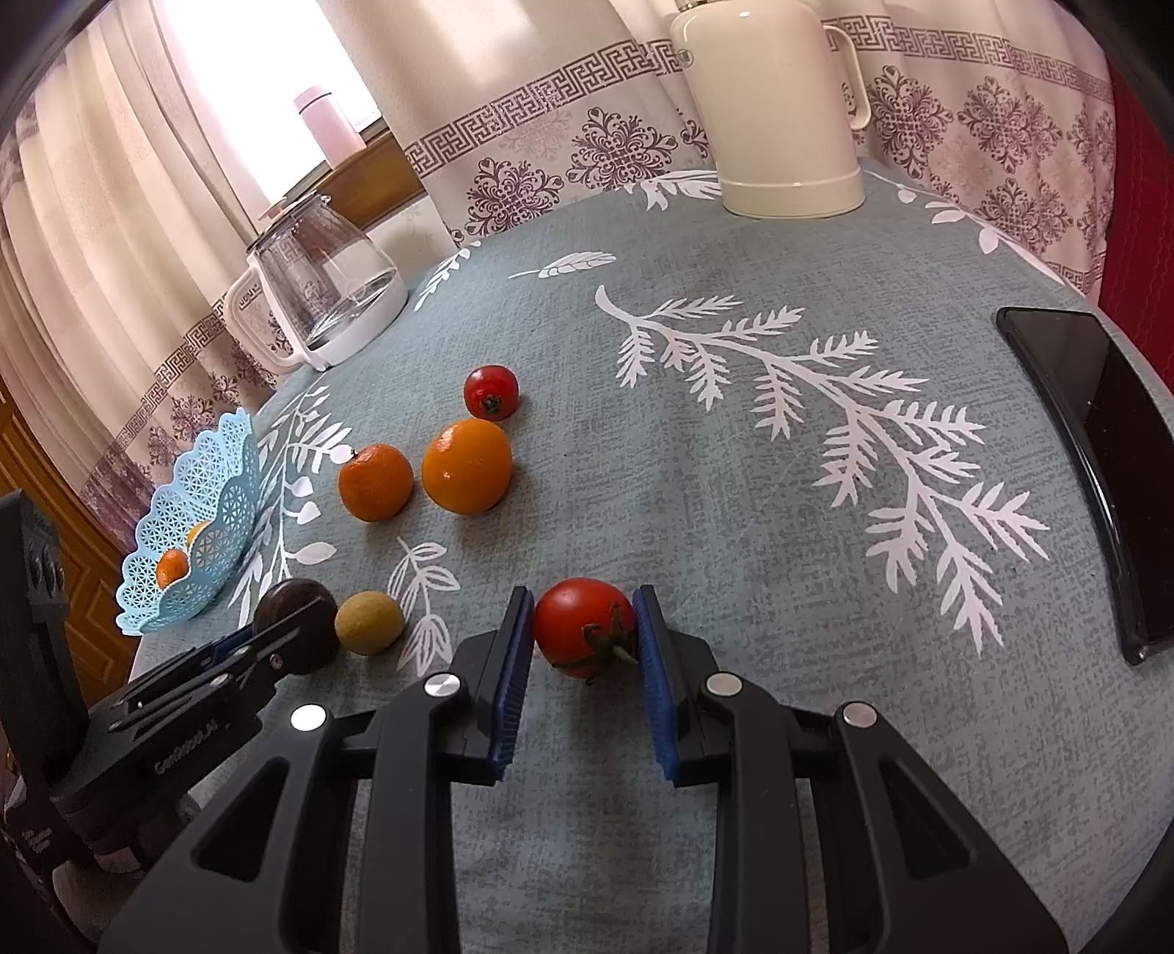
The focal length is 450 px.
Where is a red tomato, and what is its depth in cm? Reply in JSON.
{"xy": [584, 624], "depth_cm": 10.8}
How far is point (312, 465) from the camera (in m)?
0.29
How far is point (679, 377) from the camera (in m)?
0.19
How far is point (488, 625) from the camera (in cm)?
14.7
